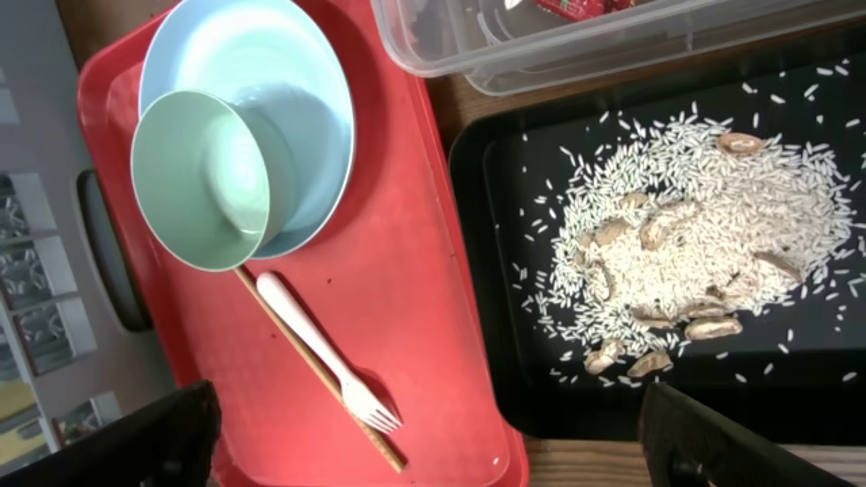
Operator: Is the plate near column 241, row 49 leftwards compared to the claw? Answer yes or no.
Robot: Yes
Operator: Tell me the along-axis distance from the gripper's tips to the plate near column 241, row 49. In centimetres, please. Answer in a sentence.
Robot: Measured along the approach axis, the fingertips are short of the plate near column 241, row 49 by 25.8cm.
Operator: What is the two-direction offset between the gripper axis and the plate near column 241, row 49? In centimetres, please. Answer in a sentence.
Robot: The in-plane displacement from the gripper axis to the plate near column 241, row 49 amounts to 13.2cm left and 6.7cm up.
